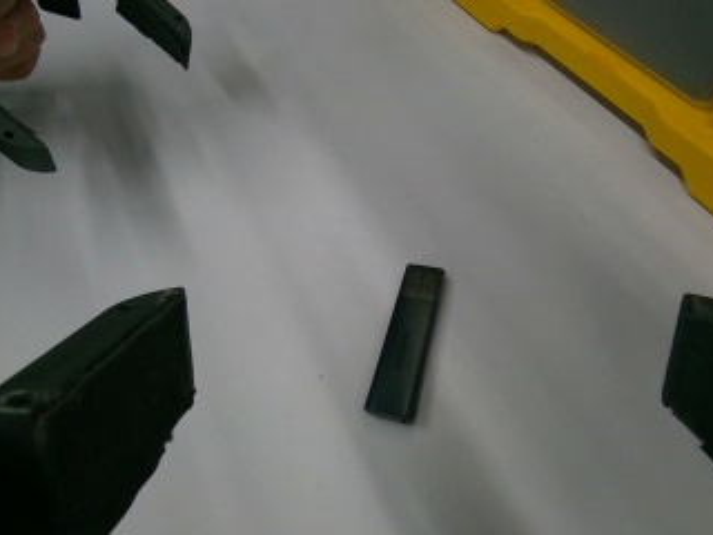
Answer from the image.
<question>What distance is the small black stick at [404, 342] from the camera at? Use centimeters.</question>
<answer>18.0 centimeters.</answer>
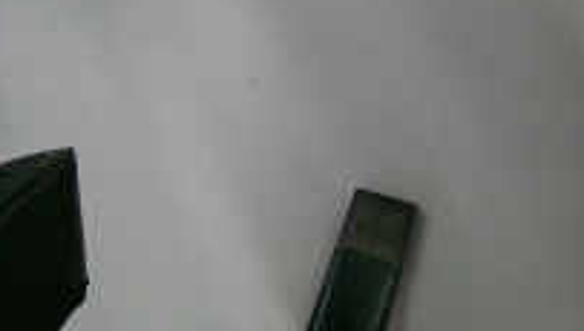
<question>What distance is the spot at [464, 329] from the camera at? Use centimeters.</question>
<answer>15.0 centimeters.</answer>
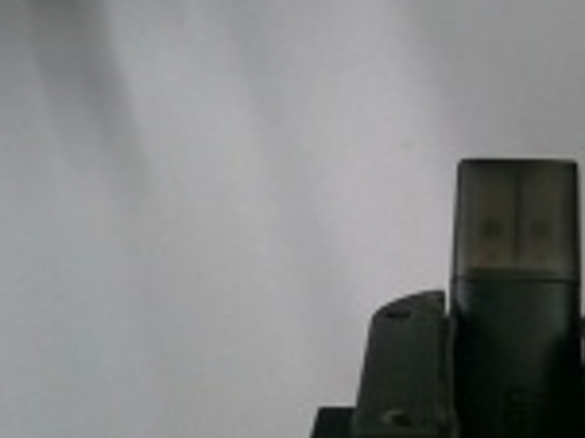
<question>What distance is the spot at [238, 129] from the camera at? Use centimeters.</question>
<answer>24.8 centimeters.</answer>
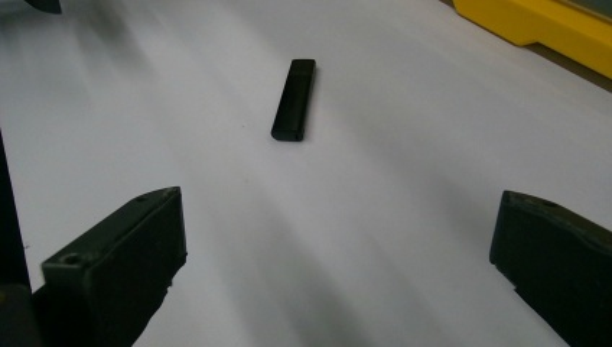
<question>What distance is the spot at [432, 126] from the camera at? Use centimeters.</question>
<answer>17.5 centimeters.</answer>
